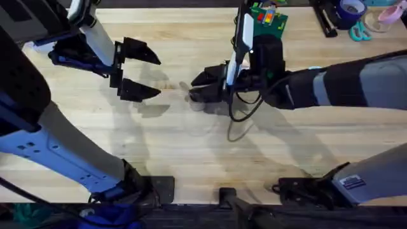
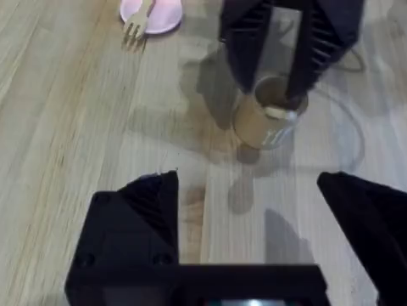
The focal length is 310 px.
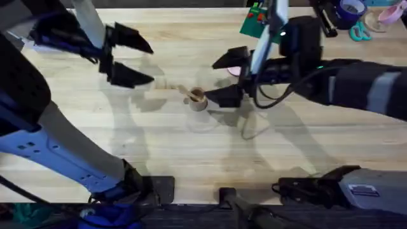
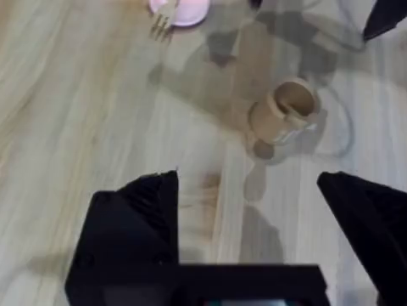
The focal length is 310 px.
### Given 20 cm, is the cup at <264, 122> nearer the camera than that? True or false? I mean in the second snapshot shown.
False

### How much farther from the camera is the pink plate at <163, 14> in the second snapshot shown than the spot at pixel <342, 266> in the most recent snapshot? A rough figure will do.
6 cm

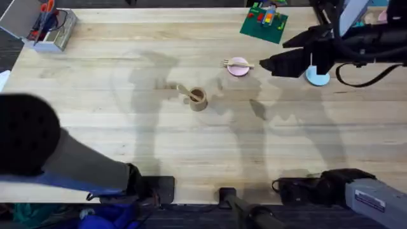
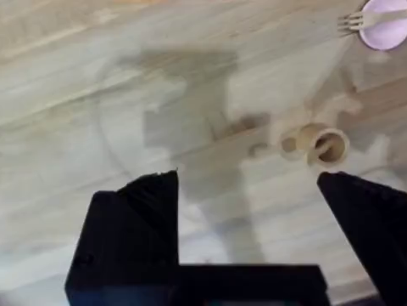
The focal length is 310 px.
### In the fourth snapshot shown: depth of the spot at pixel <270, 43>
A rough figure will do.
43 cm

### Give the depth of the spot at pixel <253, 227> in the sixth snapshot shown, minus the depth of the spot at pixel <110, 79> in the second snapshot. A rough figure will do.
18 cm

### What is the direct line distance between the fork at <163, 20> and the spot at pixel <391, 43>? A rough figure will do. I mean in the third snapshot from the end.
33 cm

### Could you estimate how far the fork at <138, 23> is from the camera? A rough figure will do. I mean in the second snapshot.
37 cm

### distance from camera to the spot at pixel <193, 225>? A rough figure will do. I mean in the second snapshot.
29 cm

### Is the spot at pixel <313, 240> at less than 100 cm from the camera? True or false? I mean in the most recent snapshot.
True

